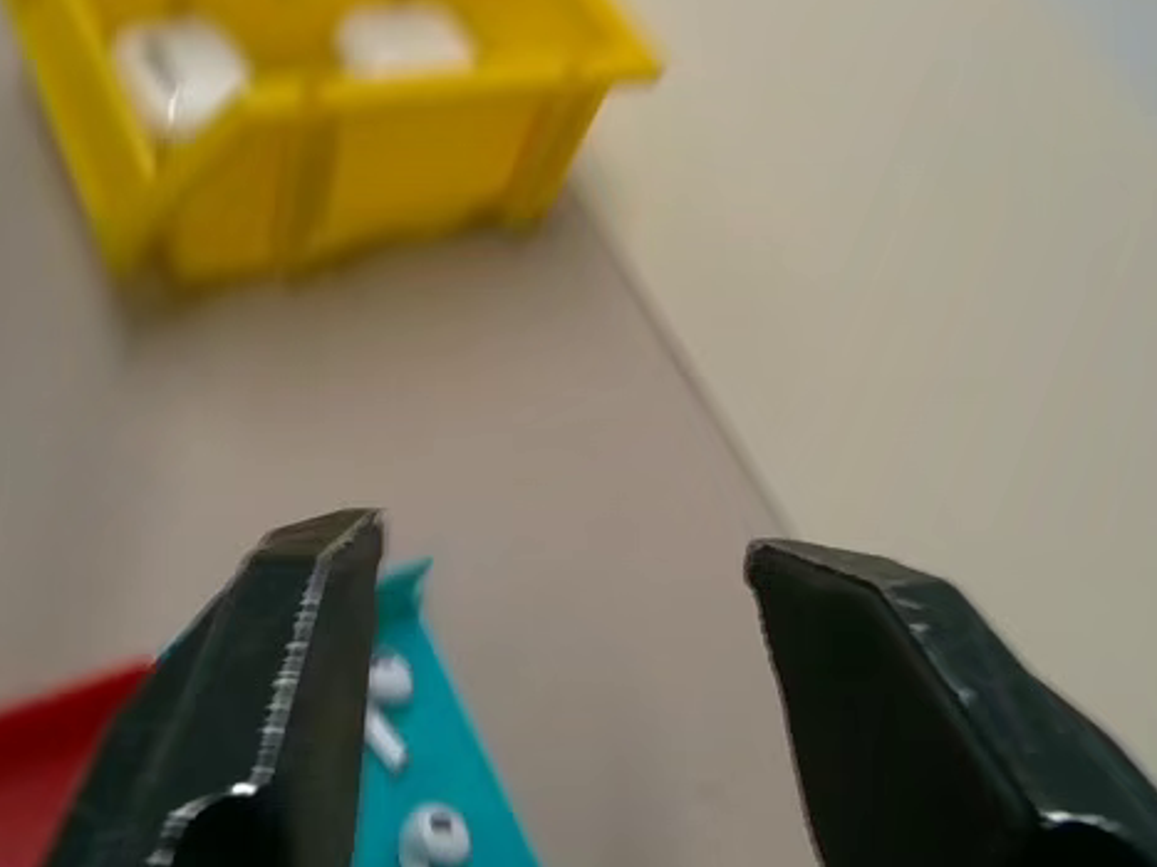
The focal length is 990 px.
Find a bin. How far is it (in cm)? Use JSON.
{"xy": [313, 149], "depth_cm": 25.8}
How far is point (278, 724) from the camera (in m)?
0.062
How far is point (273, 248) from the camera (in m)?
0.284
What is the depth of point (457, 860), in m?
0.234
